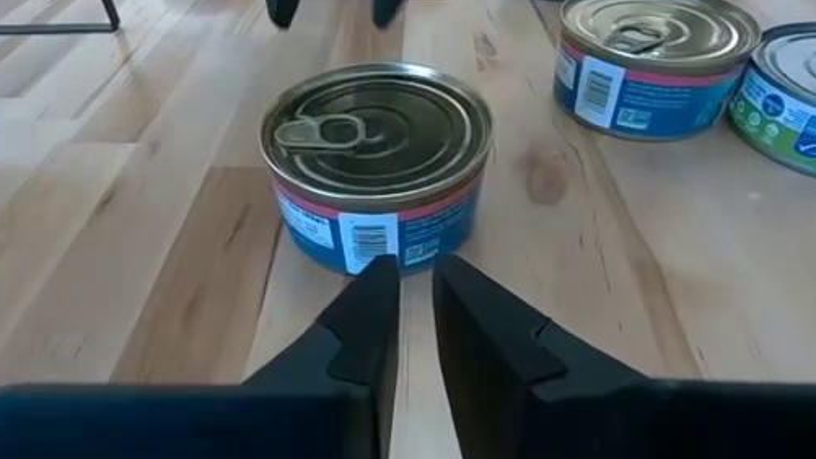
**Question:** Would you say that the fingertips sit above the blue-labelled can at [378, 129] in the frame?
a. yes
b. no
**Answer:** b

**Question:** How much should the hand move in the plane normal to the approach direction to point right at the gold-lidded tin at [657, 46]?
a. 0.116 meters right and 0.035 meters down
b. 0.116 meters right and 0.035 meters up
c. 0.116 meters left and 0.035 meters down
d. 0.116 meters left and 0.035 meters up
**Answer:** b

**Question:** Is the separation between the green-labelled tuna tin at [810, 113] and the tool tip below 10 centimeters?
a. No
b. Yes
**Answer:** a

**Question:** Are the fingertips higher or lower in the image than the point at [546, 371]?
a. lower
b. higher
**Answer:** b

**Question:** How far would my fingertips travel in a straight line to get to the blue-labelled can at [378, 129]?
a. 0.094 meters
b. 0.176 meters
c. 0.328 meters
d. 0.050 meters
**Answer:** a

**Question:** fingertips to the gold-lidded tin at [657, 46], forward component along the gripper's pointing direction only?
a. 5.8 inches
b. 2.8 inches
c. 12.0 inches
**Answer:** a

